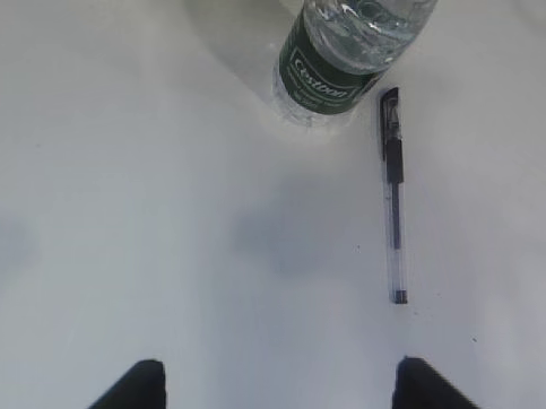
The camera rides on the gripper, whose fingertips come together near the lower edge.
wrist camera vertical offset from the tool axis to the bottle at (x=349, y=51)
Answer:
6.6 centimeters up
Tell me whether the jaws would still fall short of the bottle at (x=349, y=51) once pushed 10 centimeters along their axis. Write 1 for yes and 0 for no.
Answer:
1
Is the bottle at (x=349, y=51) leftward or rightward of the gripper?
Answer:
Right
